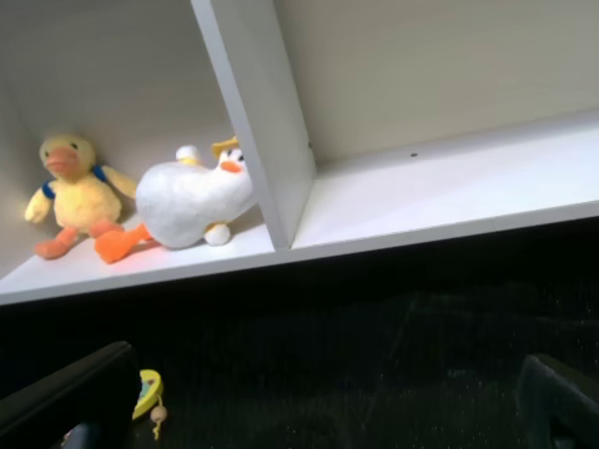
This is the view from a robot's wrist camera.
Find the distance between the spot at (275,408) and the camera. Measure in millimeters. roughly 302 mm
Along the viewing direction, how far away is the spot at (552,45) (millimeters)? roughly 412 mm
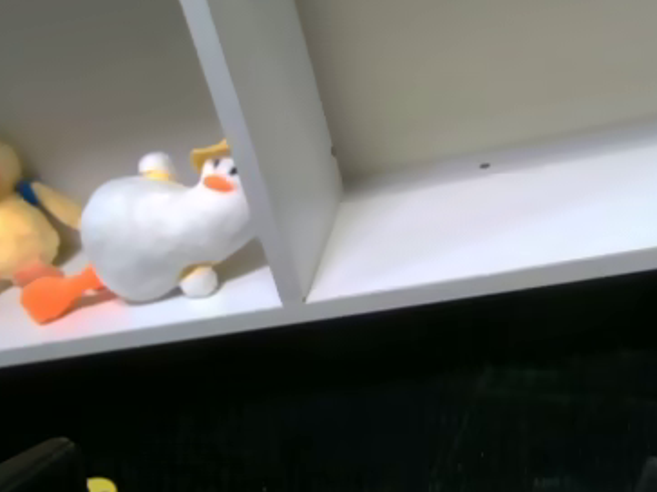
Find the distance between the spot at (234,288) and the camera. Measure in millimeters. roughly 358 mm
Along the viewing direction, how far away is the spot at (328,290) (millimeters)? roughly 327 mm
